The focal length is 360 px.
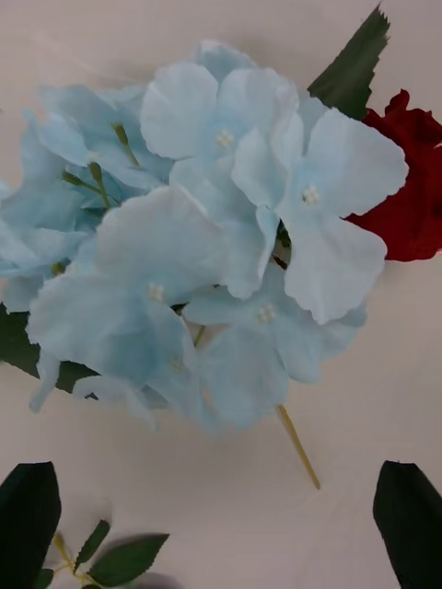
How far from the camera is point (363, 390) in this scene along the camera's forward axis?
0.824 ft

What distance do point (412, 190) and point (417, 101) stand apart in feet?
0.29

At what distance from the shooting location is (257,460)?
0.25 meters

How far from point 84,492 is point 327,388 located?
175mm

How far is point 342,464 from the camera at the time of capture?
26.9 centimetres

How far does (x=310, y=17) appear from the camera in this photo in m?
0.18

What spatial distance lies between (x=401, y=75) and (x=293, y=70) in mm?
61

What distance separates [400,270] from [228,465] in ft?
0.57

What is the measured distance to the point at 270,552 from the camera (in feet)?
0.93

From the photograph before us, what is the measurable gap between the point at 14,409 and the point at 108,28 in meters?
0.21

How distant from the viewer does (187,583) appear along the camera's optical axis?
0.28 meters

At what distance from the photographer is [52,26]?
15.9 cm

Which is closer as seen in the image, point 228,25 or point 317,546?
point 228,25

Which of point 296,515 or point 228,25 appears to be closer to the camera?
point 228,25

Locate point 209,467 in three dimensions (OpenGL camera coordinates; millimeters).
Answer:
(-7, -119, -247)

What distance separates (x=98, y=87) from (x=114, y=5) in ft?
0.12

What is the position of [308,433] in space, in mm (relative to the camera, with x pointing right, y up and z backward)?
(63, -99, -254)

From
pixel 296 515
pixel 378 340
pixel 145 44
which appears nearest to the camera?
pixel 145 44

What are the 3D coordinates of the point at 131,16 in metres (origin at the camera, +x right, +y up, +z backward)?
(-0.040, 0.128, -0.163)

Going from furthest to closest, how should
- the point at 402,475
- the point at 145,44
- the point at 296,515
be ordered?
1. the point at 296,515
2. the point at 145,44
3. the point at 402,475

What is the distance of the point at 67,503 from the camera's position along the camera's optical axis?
23.5cm

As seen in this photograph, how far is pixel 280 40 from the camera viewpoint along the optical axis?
0.581ft

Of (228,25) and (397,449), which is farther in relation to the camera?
(397,449)
